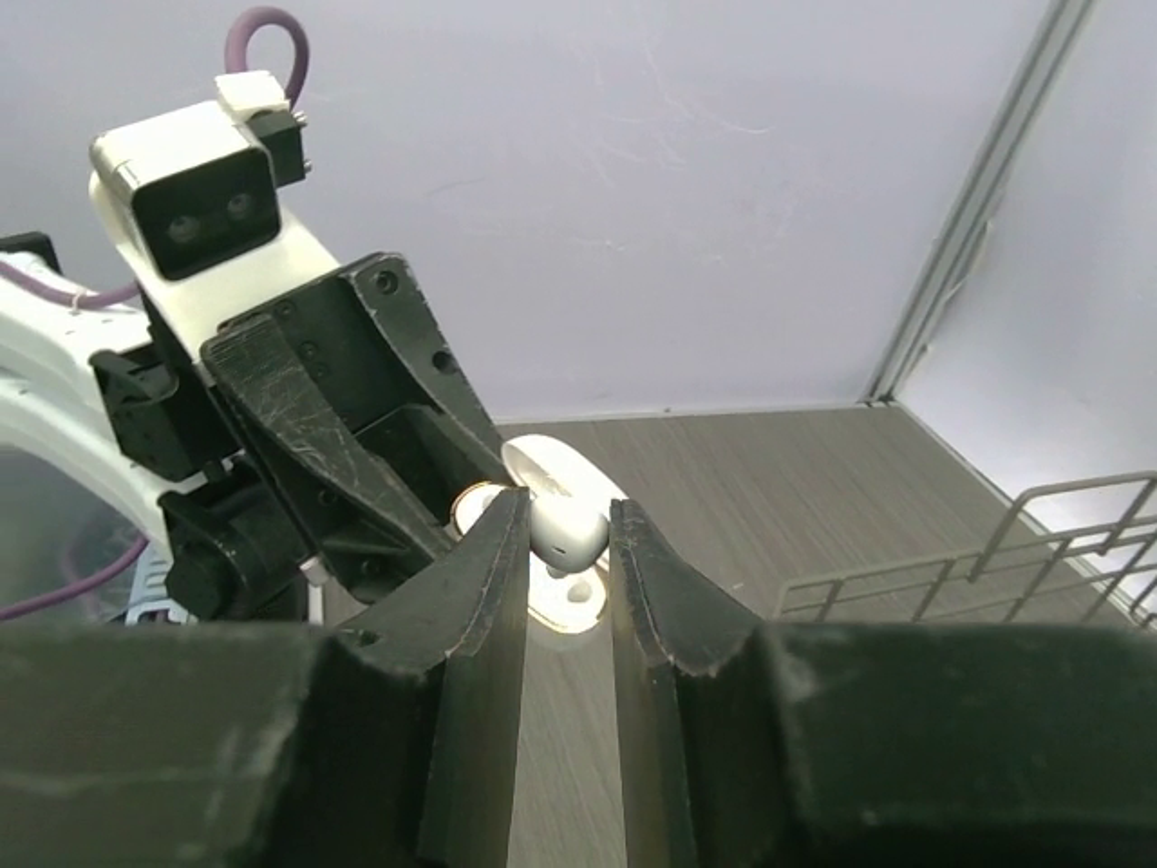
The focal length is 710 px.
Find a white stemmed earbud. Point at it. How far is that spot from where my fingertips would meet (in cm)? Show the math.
Where the fingertips would meet: pixel (567, 518), depth ≈ 14.9 cm
White stemmed earbud: pixel (568, 532), depth ≈ 14.1 cm
Ahead = object depth − fingertip depth = 14.1 − 14.9 = -0.8 cm
Right of the fingertips ≈ 0.0 cm
Down from the fingertips ≈ 0.2 cm
Distance = √(ahead² + right² + down²) = √((-0.8)² + 0.0² + 0.2²) = 0.8 cm
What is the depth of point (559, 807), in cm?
42.5
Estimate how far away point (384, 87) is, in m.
0.577
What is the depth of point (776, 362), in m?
0.884
